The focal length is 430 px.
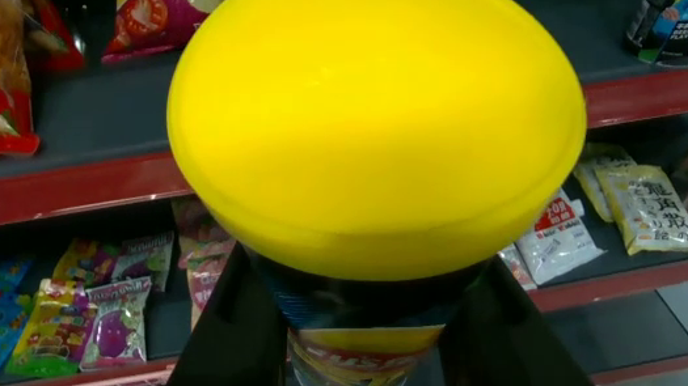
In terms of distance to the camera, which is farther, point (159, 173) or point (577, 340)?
point (577, 340)

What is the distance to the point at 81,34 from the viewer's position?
0.496m

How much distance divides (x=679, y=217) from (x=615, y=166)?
14.0 centimetres

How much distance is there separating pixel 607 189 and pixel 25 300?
3.557 feet

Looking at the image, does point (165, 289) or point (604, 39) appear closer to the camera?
point (604, 39)

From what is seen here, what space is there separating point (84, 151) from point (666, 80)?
512mm

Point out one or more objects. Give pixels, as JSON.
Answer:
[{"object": "yellow-lidded can", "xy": [378, 111]}]

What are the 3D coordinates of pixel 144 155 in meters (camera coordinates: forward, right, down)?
(0.347, -0.166, -0.031)

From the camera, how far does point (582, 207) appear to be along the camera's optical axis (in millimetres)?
782

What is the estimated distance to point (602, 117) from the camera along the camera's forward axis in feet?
1.313

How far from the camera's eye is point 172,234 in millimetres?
797

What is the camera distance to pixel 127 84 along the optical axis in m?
0.432

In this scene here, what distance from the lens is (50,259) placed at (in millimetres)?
770

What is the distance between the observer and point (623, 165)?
858mm

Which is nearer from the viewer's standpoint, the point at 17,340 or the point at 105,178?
the point at 105,178

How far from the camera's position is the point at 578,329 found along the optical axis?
107.8cm

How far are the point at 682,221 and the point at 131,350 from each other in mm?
959

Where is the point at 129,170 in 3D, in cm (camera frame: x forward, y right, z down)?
(34.8, -18.0, -1.8)
